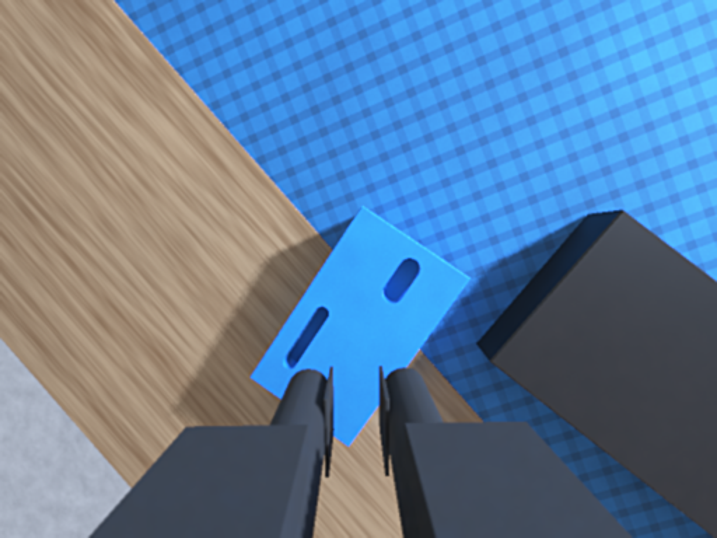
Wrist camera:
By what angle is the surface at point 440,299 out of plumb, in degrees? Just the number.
90
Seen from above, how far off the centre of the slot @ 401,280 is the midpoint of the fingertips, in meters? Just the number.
0.035
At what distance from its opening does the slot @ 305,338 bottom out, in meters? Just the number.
0.014
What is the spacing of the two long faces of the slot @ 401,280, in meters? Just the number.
0.011
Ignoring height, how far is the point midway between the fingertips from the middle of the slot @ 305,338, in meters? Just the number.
0.034
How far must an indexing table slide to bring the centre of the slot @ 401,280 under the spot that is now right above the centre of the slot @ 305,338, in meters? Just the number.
0.057
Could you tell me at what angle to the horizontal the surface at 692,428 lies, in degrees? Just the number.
0
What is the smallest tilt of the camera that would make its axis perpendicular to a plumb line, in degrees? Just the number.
82
